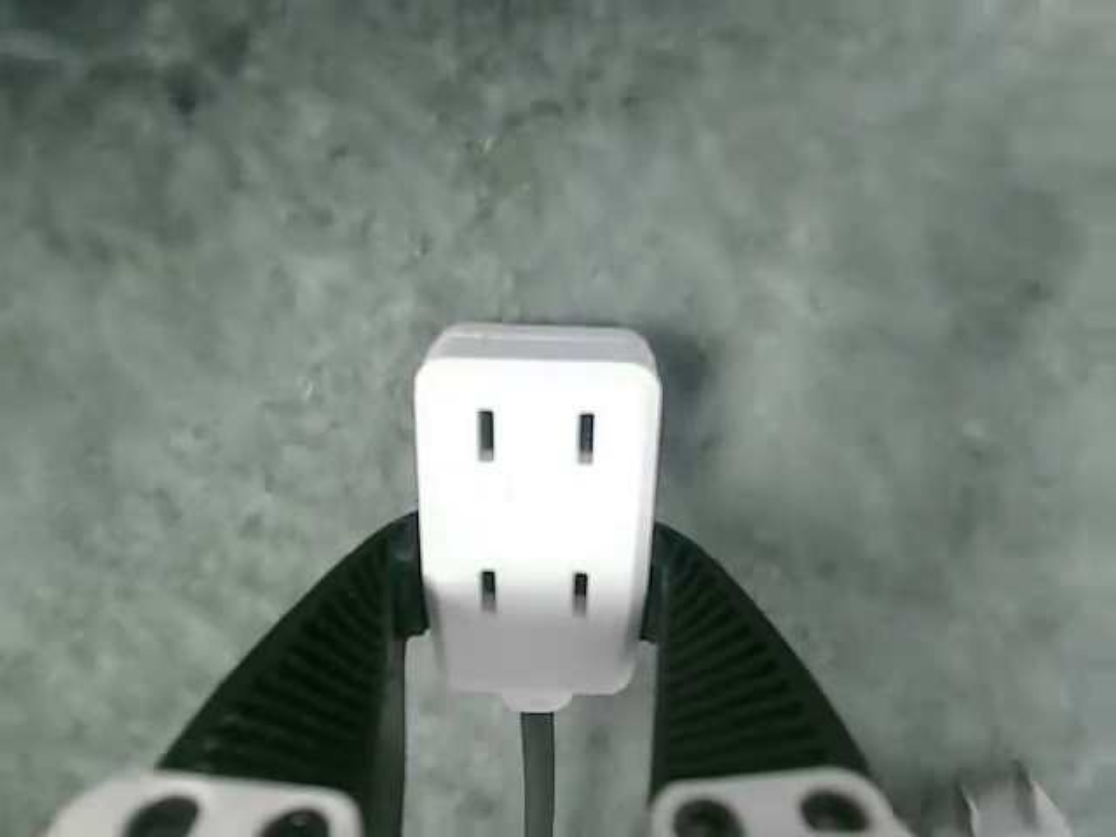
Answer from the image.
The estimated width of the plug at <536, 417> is 0.03 m.
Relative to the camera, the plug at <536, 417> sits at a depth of 0.10 m.
